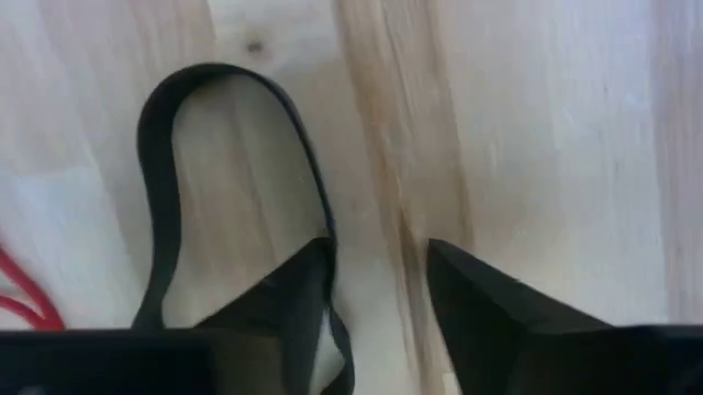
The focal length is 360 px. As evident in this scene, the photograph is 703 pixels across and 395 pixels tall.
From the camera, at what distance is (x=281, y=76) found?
9.4 cm

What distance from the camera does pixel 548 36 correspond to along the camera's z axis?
92mm

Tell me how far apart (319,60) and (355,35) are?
11 millimetres

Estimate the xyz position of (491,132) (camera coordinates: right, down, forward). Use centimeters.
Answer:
(3.9, -1.8, 9.8)

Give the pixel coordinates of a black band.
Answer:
(166, 165)

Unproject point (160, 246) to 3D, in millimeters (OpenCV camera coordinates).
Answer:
(-55, 14, 104)

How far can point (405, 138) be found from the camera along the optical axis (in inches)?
3.89

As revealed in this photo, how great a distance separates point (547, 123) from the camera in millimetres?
97

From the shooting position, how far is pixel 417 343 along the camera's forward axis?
11.4 cm

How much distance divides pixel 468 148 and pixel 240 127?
0.063 m

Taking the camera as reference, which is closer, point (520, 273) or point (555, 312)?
point (555, 312)

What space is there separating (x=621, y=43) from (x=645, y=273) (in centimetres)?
6.8

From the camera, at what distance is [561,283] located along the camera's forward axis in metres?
0.108

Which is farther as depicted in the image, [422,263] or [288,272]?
[422,263]

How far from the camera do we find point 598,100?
9.5cm

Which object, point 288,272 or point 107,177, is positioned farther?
point 107,177

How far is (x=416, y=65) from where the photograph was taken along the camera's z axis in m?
0.094
